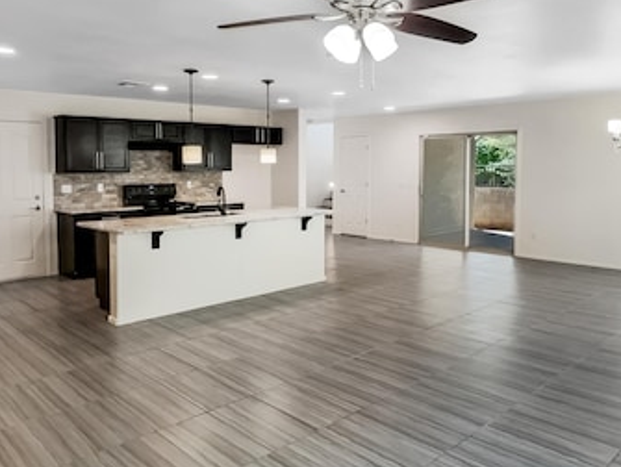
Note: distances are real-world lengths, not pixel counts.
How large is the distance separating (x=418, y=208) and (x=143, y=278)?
6599 millimetres

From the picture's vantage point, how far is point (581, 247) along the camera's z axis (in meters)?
9.16

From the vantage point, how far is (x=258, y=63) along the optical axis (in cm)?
637

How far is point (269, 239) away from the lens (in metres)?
7.26

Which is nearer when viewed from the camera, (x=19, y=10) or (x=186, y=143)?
(x=19, y=10)

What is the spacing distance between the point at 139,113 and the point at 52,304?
3840 mm

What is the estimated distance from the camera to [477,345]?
196 inches

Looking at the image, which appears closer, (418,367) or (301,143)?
(418,367)

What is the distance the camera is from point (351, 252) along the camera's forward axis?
1043 centimetres

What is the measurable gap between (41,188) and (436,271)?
5.59 metres

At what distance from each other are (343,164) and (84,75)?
6.50m

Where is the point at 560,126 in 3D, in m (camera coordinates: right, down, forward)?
(3.84, -1.60, 9.28)

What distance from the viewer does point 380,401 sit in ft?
12.4

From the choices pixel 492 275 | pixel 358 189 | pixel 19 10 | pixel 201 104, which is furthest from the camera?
pixel 358 189

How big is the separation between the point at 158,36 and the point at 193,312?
268 centimetres

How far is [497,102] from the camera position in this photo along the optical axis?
32.5 feet

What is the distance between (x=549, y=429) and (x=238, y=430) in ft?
5.90

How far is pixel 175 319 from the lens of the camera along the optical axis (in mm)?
6013

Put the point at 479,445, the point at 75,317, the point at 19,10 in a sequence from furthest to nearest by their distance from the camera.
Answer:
the point at 75,317
the point at 19,10
the point at 479,445

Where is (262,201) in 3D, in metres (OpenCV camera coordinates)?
(-0.84, -0.54, 10.93)

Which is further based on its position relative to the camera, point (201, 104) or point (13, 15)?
point (201, 104)

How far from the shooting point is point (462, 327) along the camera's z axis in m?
5.58

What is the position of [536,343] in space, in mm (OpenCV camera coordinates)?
(1950, 952, 5031)
